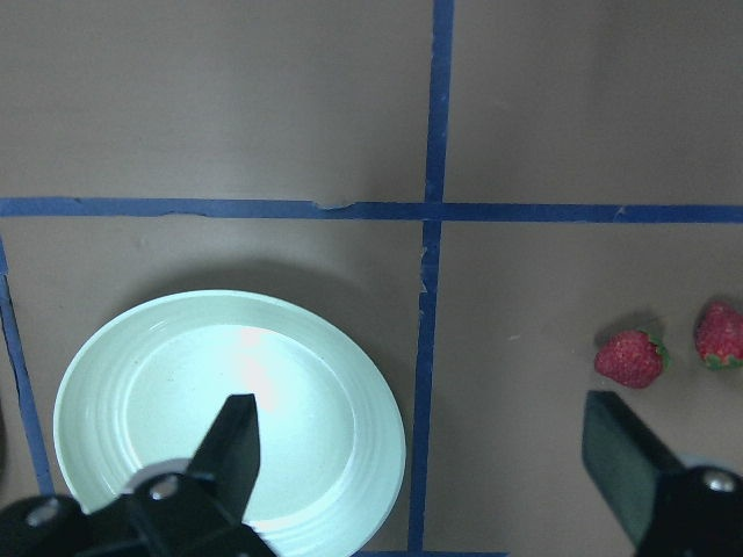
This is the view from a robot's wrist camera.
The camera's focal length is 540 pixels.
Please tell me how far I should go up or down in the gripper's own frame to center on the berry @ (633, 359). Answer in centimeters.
3.1 cm down.
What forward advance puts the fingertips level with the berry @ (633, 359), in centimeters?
12.6 cm.
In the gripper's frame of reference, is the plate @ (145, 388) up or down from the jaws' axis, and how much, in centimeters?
5.6 cm down.
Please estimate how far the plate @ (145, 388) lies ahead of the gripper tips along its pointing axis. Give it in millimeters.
140 mm.
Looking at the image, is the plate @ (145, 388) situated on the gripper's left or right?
Left.
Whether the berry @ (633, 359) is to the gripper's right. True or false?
True.
